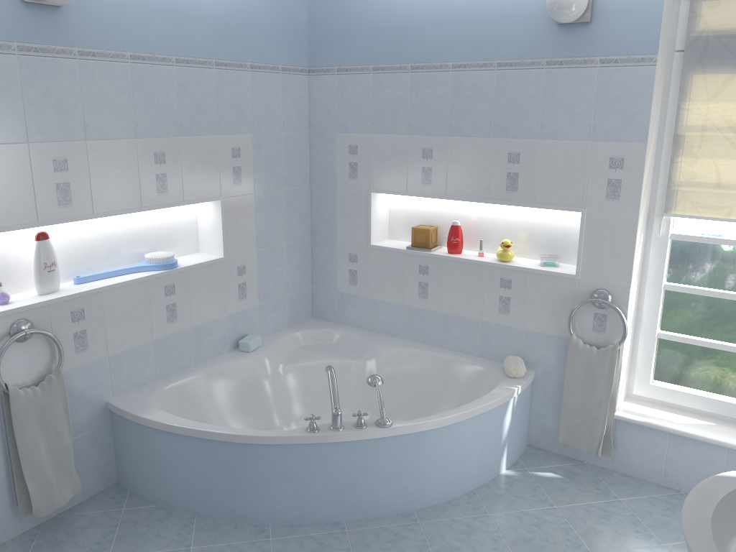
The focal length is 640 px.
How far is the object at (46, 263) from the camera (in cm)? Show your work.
Edge pixels: (43, 231), (48, 293)
True size ≈ 27.5 cm
Size in the image = √((48 − 43)² + (293 − 231)²) = 62 px
Distance from the camera = focal length × true size ÷ size in the image = 640 × 27.5 ÷ 62 = 283.9 cm
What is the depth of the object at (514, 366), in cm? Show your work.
Edge pixels: (503, 366), (525, 366)
True size ≈ 11.8 cm
Size in the image = 525 − 503 = 22 px
Distance from the camera = focal length × true size ÷ size in the image = 640 × 11.8 ÷ 22 = 343.3 cm
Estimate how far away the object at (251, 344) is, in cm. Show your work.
Edge pixels: (238, 343), (261, 343)
True size ≈ 13.5 cm
Size in the image = 261 − 238 = 23 px
Distance from the camera = focal length × true size ÷ size in the image = 640 × 13.5 ÷ 23 = 375.7 cm
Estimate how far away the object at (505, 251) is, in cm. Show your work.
Edge pixels: (505, 239), (505, 261)
True size ≈ 12.3 cm
Size in the image = 261 − 239 = 22 px
Distance from the camera = focal length × true size ÷ size in the image = 640 × 12.3 ÷ 22 = 357.8 cm
